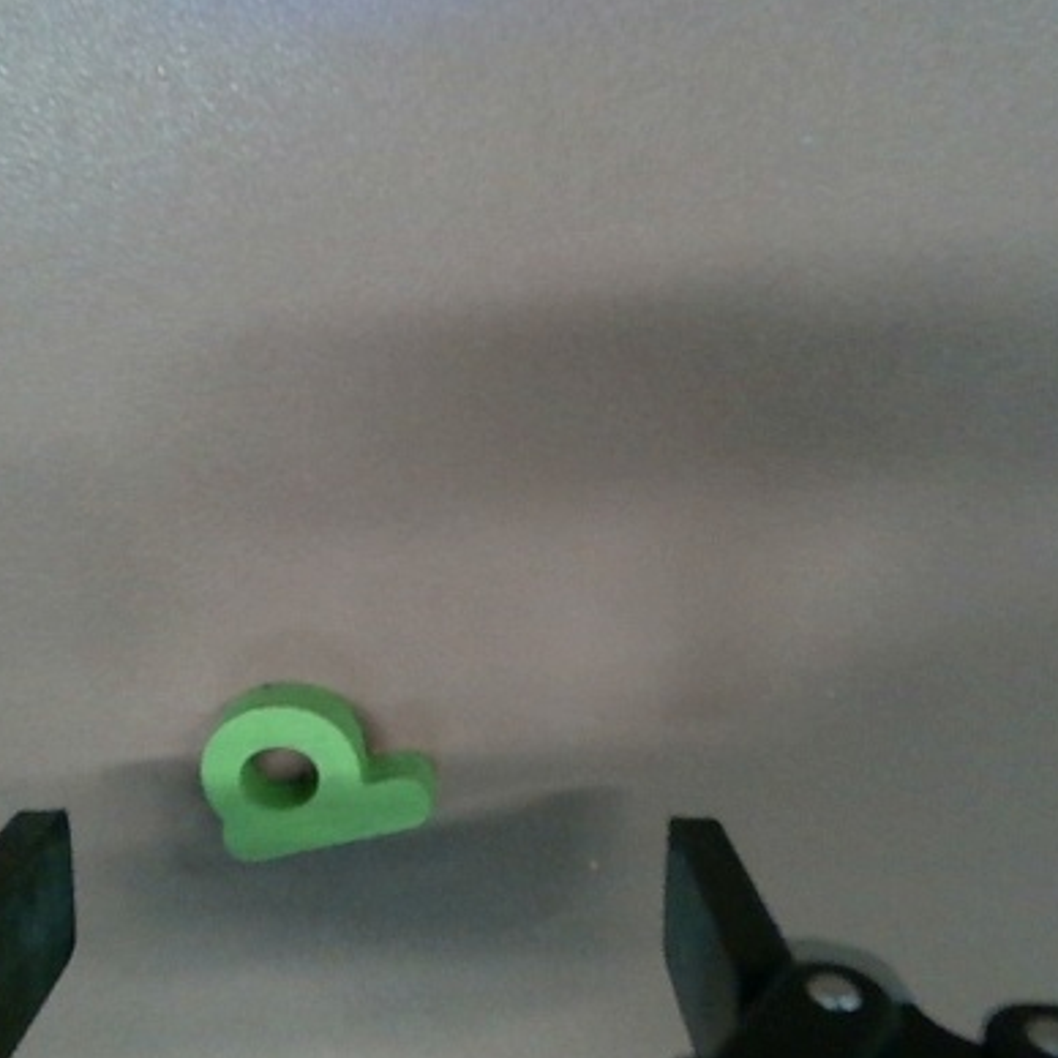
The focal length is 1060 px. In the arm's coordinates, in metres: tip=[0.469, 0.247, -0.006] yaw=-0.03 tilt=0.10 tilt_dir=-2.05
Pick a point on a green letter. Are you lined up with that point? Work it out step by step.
Green letter: at (298, 773)
Spot straight below the gripper: (381, 836)
Offset right in the picture ≈ -0.012 m
Offset up in the picture ≈ 0.012 m
Picture right, in the arm's axes = (cos(yaw), sin(yaw)) = (cos(-0.03), sin(-0.03)) = (1.000, -0.030)
Picture up, in the arm's axes = (-sin(yaw), cos(yaw)) = (0.030, 1.000)
Move = offset right · picture right + offset up · picture up = -0.012 · (1.000, -0.030) + 0.012 · (0.030, 1.000) = (-0.012, 0.012) m
New position = tip + move = (0.469, 0.247) + (-0.012, 0.012) = (0.457, 0.259) m
Length of the move = √((-0.012)² + 0.012²) = 0.017 m
Lined up (within 0.02 m)? 0.017 < 0.02, so yes
